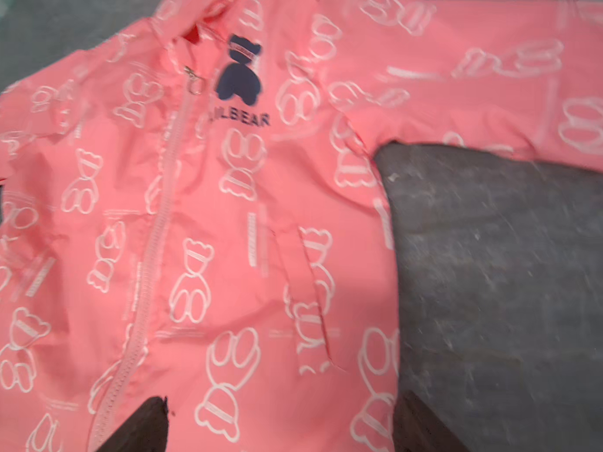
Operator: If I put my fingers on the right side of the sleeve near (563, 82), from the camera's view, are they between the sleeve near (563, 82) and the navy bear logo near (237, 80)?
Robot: no
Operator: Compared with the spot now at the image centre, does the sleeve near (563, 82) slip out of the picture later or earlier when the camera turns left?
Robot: earlier
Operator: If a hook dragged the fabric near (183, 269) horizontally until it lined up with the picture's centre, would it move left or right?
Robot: right
